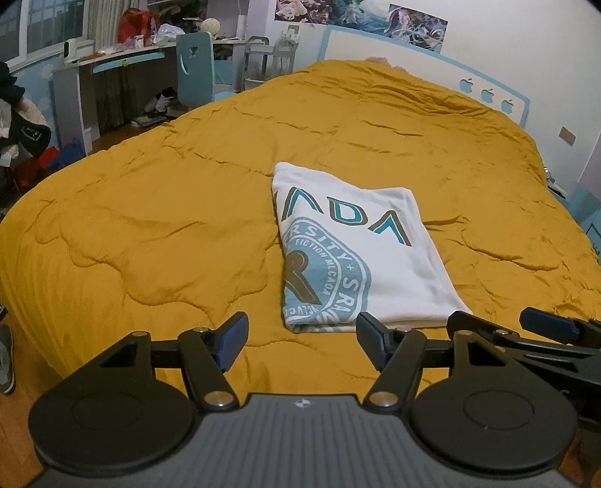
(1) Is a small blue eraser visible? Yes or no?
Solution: No
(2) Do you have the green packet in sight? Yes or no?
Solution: No
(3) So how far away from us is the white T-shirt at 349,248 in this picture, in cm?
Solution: Approx. 33.6 cm
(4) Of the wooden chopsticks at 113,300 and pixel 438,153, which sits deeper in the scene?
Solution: Not visible
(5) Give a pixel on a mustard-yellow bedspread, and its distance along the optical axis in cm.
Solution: 150,210, 33.7 cm
